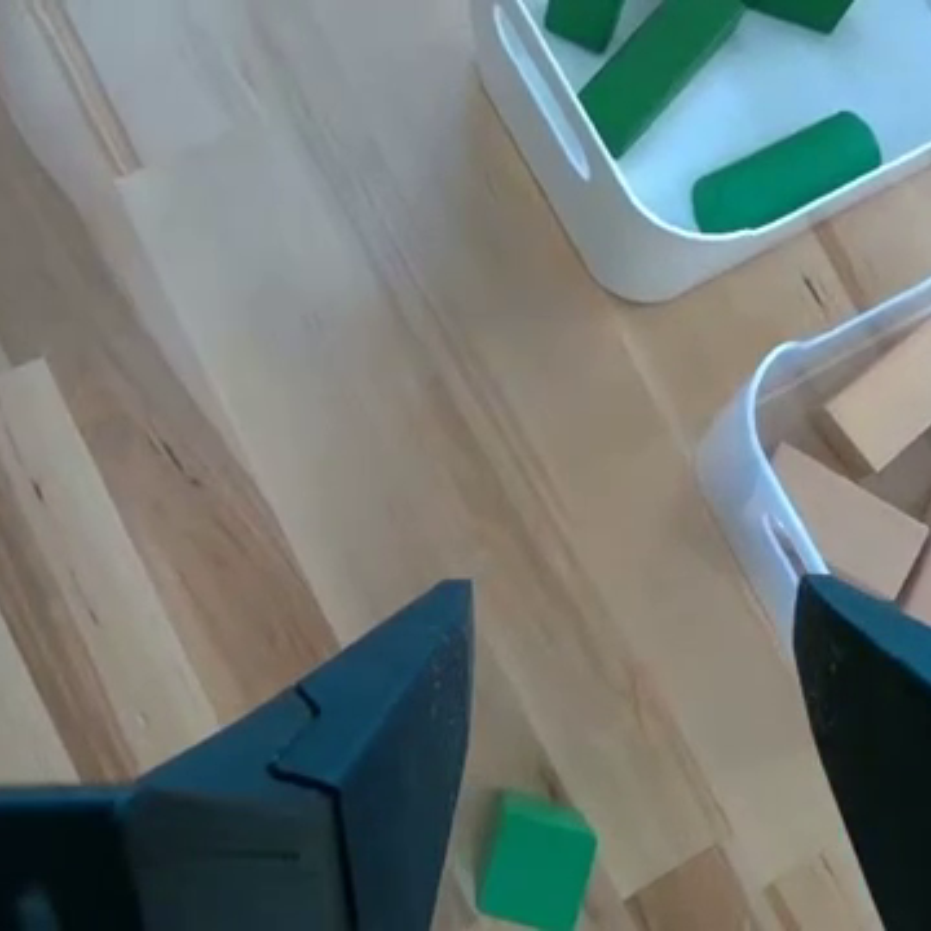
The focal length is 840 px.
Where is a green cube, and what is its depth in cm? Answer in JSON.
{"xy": [536, 857], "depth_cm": 24.8}
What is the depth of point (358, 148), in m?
0.300
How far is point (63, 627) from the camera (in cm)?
26.4
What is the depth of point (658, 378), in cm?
30.5
